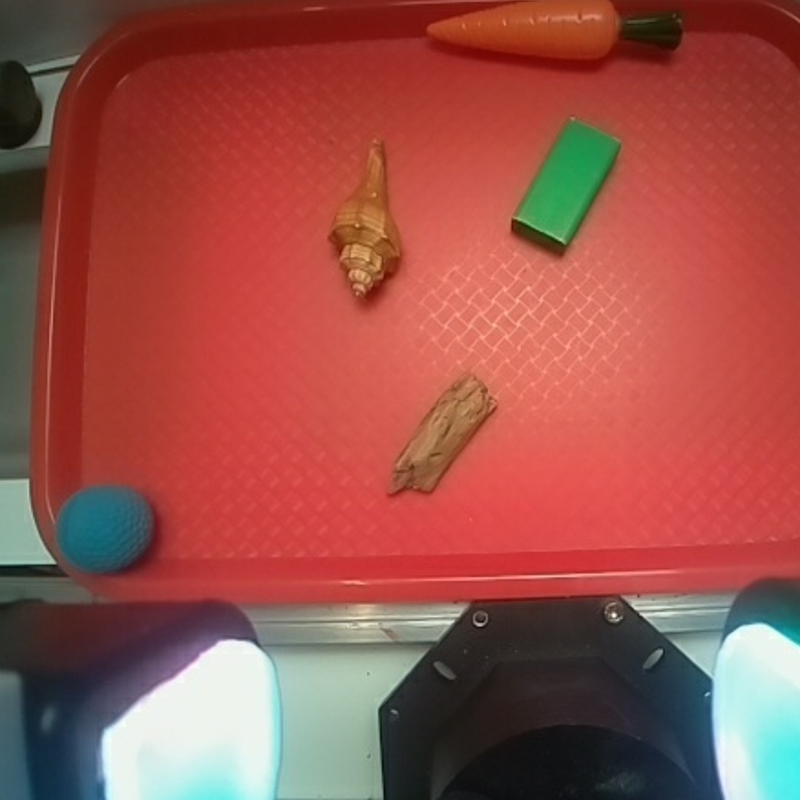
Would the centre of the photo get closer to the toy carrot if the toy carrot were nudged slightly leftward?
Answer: yes
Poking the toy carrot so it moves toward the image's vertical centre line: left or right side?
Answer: right
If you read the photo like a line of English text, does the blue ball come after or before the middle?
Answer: before
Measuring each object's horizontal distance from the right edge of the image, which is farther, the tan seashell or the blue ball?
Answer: the blue ball
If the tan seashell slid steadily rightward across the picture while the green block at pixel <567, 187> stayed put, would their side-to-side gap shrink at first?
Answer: yes
